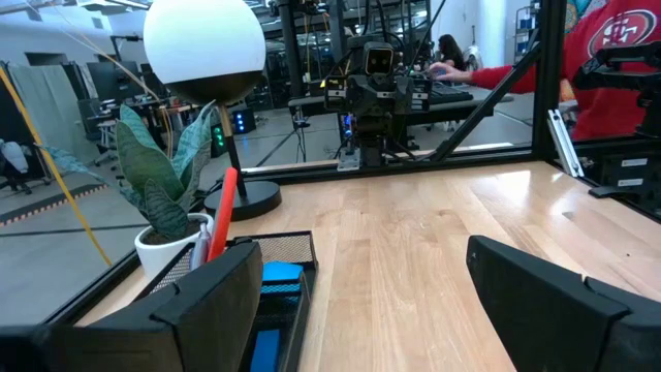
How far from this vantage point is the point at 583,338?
63 mm

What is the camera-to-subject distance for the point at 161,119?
4.473 m

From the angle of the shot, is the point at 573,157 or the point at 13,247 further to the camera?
the point at 13,247

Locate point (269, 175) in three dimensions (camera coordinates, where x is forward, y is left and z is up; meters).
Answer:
(0.831, 0.159, 0.035)

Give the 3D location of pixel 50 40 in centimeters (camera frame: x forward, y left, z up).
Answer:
(470.7, 402.5, 211.2)

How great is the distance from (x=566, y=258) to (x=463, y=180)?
292mm

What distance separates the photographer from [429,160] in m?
0.738

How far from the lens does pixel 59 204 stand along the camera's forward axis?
13.021 feet

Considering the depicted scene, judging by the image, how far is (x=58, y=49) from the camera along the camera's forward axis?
4788 mm

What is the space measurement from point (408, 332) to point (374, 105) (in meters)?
0.394

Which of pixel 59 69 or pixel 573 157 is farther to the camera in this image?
pixel 59 69

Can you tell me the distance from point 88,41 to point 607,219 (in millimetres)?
6427

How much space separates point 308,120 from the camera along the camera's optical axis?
135.7 cm

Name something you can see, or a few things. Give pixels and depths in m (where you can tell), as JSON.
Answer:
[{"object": "organizer", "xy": [289, 248], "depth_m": 0.434}, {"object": "person", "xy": [607, 110]}]

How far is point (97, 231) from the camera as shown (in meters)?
3.017

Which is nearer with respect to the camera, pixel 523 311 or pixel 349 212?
pixel 523 311

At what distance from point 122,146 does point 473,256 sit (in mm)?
352

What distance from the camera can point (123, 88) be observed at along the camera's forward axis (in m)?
4.300
